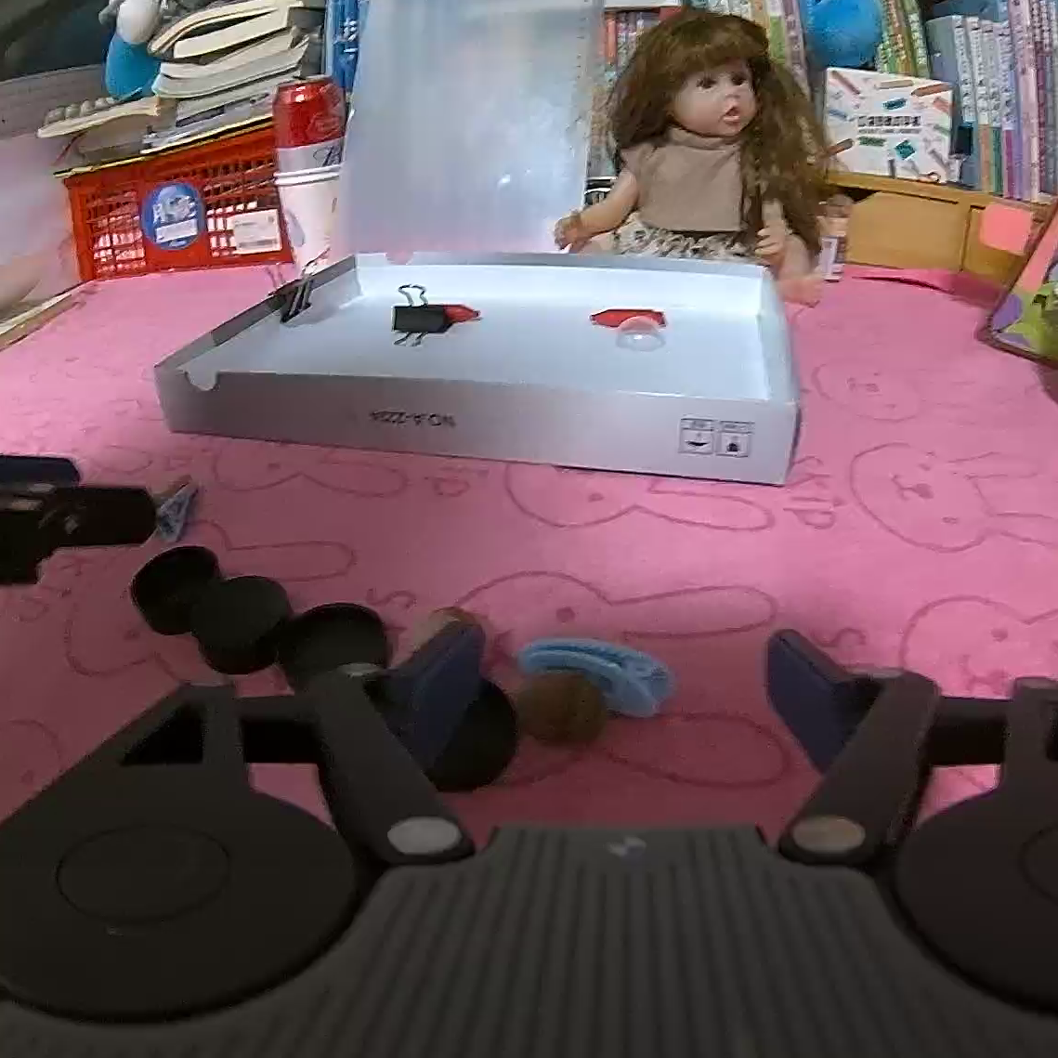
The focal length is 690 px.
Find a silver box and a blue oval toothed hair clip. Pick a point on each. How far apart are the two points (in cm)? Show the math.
Silver box: at (674, 421), depth ≈ 25.8 cm
Blue oval toothed hair clip: at (633, 685), depth ≈ 16.2 cm
Gap across the image ≈ 7.2 cm
Depth gap = 25.8 - 16.2 = 9.6 cm
Distance = √(gap across the image² + depth gap²) = √(7.2² + 9.6²) = 12.0 cm
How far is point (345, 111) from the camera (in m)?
0.527
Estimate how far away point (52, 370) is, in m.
0.383
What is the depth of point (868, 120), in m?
0.531
